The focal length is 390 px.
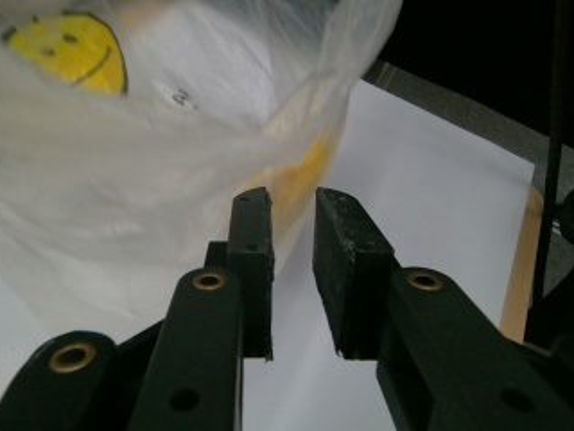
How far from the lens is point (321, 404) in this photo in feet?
1.02

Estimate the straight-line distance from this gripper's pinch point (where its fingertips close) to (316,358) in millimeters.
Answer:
247

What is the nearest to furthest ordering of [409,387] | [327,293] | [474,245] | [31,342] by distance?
[409,387] → [327,293] → [31,342] → [474,245]

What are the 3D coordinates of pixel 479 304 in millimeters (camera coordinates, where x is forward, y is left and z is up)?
(388, -183, -85)

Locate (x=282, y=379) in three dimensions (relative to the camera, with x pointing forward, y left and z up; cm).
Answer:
(31.4, 0.4, -13.2)

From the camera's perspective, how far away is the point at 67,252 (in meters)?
0.31

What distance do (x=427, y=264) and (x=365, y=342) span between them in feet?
1.10

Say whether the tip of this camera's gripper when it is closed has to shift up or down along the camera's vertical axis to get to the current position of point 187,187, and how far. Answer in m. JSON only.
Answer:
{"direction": "up", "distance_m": 0.027}

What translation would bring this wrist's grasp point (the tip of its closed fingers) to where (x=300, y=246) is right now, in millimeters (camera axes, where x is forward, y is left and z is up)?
(261, -12, -28)

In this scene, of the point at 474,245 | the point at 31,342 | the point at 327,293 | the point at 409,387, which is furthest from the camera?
the point at 474,245

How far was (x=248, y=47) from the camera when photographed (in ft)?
1.45

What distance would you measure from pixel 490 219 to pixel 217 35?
36.5 cm

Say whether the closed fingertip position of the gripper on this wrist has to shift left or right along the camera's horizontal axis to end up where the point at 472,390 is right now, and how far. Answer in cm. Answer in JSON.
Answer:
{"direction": "right", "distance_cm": 2.3}

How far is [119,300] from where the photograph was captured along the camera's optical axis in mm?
312

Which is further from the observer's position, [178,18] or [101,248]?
[178,18]

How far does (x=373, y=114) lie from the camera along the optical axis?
478mm

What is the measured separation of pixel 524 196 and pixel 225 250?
0.47 meters

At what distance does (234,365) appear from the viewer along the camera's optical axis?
53 millimetres

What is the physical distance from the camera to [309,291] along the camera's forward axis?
355 mm

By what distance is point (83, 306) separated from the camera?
1.000ft

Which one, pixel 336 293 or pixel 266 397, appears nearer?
pixel 336 293

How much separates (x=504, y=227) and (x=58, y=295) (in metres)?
0.45

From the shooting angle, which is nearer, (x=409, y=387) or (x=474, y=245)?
(x=409, y=387)

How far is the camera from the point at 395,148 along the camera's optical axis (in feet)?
1.50

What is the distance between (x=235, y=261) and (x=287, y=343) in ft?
0.88

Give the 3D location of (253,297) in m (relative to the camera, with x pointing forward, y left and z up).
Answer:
(0.079, 0.007, -0.017)

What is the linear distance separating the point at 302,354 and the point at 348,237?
269mm
